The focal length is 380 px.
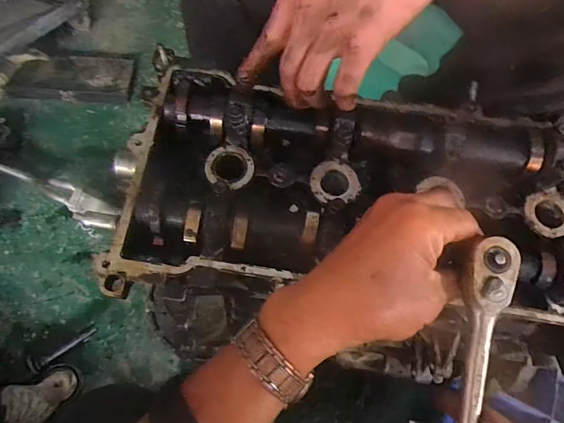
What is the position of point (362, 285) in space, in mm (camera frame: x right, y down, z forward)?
(44, 41, 214)

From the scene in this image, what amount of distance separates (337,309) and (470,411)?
0.316ft

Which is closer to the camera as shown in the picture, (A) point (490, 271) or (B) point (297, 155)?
(A) point (490, 271)

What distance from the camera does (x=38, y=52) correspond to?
101.2 cm

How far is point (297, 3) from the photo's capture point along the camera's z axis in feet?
0.799

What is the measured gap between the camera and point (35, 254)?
811 mm

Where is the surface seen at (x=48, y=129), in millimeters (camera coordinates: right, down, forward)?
(-624, -219, 1005)

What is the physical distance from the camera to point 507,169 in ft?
1.099

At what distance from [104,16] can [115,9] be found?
0.042 m

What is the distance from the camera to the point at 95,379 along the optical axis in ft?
2.281

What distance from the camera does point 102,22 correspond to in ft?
3.768

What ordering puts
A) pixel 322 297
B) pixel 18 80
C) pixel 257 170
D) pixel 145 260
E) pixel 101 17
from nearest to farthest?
pixel 322 297, pixel 145 260, pixel 257 170, pixel 18 80, pixel 101 17

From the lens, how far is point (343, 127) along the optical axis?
316mm

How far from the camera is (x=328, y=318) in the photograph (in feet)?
0.702

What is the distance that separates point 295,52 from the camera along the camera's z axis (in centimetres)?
25.9

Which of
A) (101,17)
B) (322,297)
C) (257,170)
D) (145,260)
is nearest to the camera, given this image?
(322,297)

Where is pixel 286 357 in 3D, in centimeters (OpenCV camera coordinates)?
(0.2, 8.2, 21.3)

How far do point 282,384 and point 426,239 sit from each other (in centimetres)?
11.3

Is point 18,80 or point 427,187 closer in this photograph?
point 427,187

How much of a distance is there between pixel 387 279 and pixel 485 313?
0.219 ft

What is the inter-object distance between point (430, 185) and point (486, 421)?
178 mm

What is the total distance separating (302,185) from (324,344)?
0.145 meters

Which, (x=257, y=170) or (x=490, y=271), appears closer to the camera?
(x=490, y=271)
